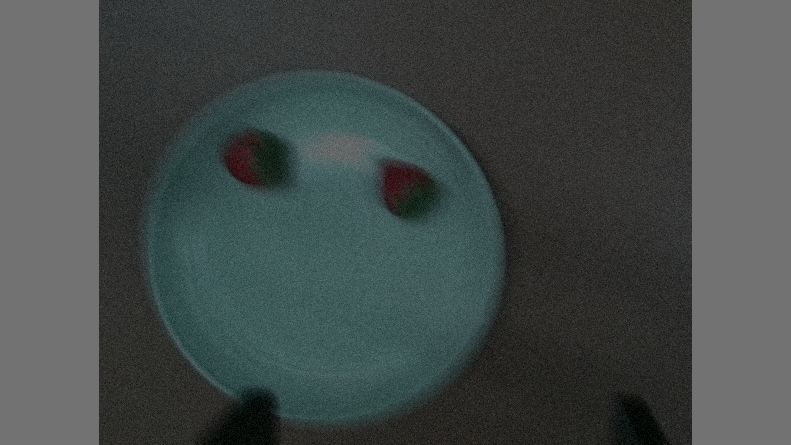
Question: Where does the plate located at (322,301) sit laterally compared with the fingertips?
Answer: Left 3.4 inches

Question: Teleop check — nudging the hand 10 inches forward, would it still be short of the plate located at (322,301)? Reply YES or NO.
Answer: NO

